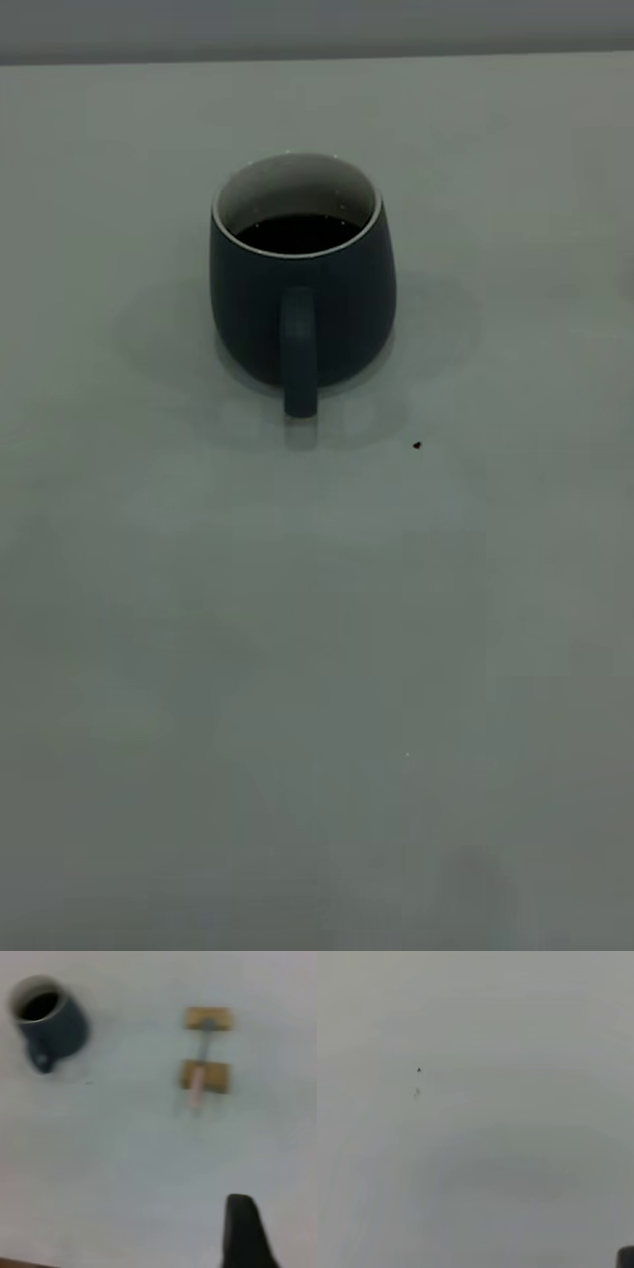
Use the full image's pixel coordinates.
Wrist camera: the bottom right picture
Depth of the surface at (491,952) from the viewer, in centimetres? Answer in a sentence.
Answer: The camera sees the surface at (491,952) at a depth of 62.4 centimetres.
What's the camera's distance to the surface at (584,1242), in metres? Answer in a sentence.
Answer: The camera is separated from the surface at (584,1242) by 0.487 metres.
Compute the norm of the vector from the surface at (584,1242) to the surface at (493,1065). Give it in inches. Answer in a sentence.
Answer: Between the surface at (584,1242) and the surface at (493,1065), the distance is 6.8 inches.
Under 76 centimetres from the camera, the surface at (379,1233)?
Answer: Yes
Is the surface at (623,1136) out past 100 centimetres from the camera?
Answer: No
